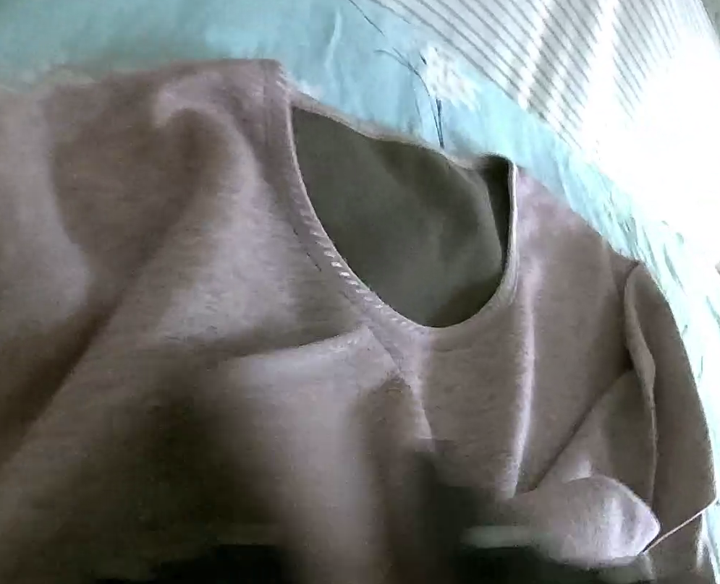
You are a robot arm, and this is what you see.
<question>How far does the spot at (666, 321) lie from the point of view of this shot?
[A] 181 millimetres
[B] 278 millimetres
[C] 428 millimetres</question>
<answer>[B]</answer>
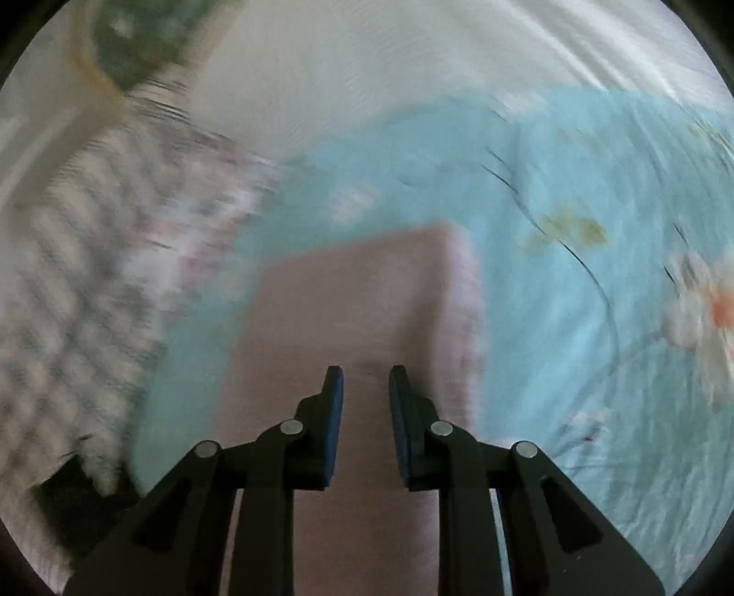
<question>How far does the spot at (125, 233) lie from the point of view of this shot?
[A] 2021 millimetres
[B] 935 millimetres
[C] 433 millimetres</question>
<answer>[C]</answer>
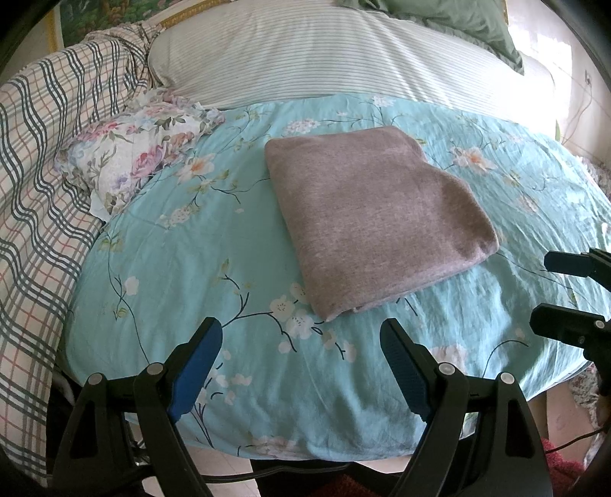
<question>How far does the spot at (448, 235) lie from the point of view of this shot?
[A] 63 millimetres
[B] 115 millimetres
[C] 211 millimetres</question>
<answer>[C]</answer>
